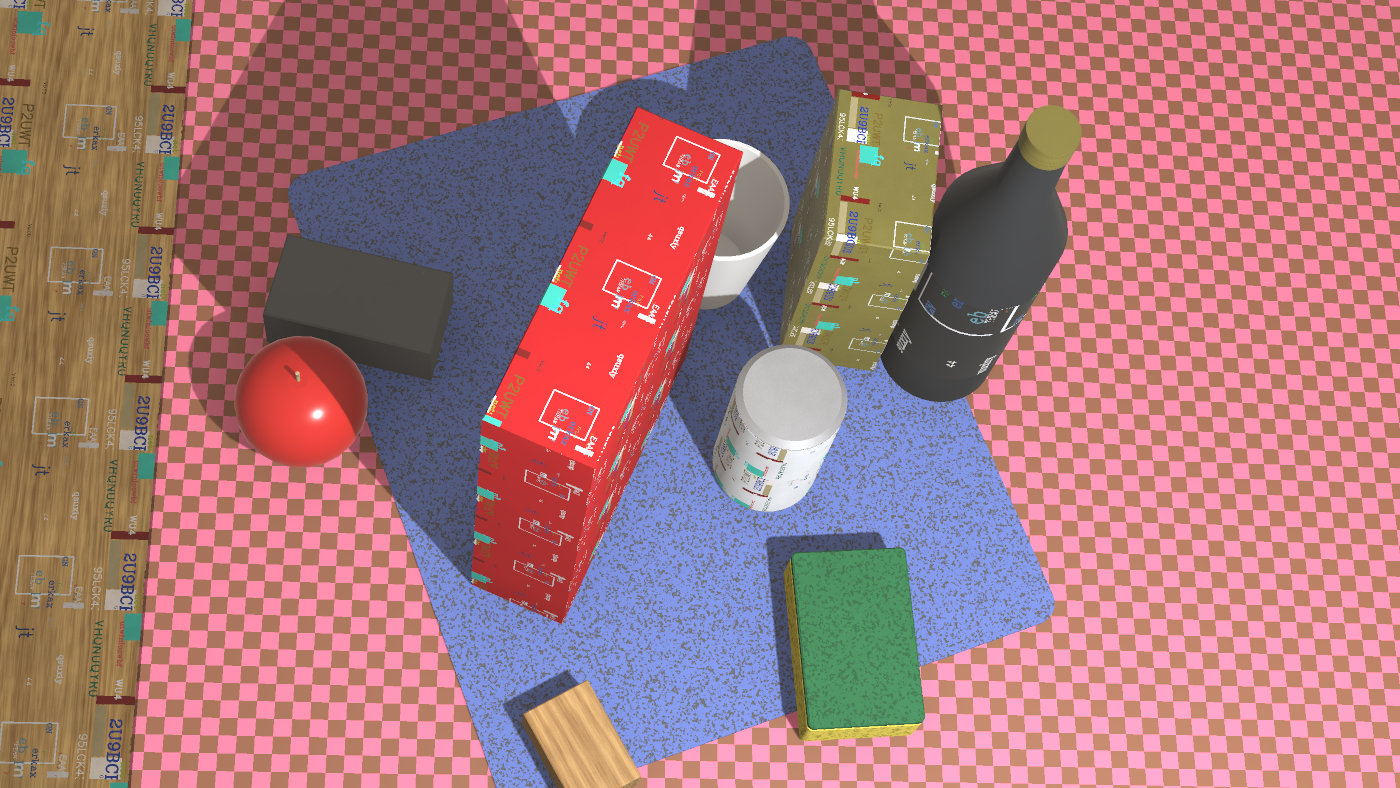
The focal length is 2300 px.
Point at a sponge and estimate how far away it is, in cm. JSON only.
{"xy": [853, 644], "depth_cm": 137.3}
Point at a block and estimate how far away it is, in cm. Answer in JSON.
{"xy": [580, 742], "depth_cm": 134.5}
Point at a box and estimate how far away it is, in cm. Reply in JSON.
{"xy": [862, 227], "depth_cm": 131.4}
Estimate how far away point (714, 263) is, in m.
1.389
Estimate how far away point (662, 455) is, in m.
1.443
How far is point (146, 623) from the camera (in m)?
1.370
